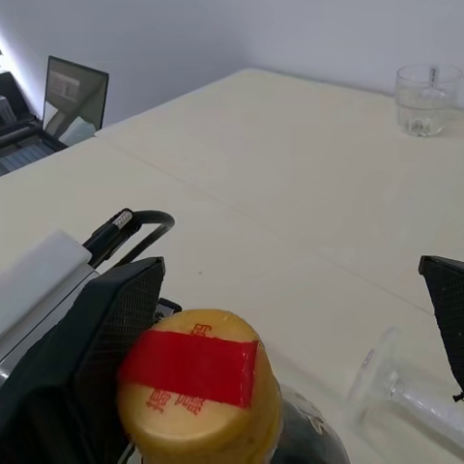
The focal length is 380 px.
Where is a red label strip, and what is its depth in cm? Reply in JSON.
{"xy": [206, 367], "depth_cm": 7.0}
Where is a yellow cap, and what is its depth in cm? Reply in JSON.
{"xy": [174, 427], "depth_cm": 6.5}
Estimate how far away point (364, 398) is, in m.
0.260
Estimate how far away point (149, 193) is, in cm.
49.3
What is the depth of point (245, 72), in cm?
80.2
